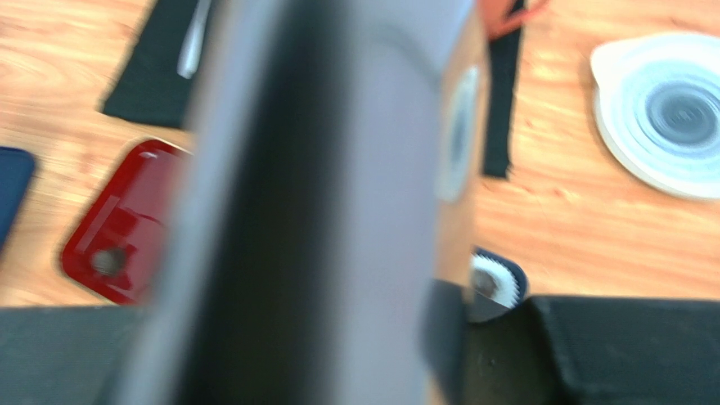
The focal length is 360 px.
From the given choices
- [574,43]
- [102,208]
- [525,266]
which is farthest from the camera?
[574,43]

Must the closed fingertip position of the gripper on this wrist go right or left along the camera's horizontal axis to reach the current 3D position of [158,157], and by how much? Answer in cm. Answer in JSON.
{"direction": "left", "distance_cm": 22.2}

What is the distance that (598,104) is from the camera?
382 millimetres

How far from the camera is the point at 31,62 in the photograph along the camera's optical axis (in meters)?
0.46

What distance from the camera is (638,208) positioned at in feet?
1.19

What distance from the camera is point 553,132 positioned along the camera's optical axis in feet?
1.29

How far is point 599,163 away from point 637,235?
80 millimetres

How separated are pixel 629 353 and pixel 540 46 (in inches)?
18.96

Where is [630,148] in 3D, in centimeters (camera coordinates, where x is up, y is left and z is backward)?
(5.4, -28.2, -36.7)

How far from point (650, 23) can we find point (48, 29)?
29.77 inches

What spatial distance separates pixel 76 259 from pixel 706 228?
2.108ft

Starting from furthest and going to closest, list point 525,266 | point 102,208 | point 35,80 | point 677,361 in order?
point 35,80, point 102,208, point 525,266, point 677,361

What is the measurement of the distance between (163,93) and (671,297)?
1.878 feet

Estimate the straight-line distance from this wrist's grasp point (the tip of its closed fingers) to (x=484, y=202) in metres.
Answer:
0.26

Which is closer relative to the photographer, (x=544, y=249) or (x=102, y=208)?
(x=544, y=249)

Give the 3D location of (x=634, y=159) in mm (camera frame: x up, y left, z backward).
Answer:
(42, -283, -363)

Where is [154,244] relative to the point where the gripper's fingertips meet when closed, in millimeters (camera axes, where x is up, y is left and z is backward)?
(-29, 210, -228)

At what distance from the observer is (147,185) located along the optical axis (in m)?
0.40

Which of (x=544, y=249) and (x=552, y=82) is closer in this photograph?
(x=544, y=249)

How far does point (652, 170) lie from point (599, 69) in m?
0.12

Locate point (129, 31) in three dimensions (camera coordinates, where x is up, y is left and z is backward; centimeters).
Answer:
(22.0, 29.4, -46.5)

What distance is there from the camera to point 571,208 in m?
0.37

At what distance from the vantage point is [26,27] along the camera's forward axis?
1.563 feet

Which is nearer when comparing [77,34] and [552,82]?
[552,82]

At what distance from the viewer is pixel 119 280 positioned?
37.0 cm

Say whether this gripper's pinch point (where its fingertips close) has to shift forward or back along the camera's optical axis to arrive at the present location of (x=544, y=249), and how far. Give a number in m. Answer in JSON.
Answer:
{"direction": "forward", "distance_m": 0.208}

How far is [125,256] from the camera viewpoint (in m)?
0.38
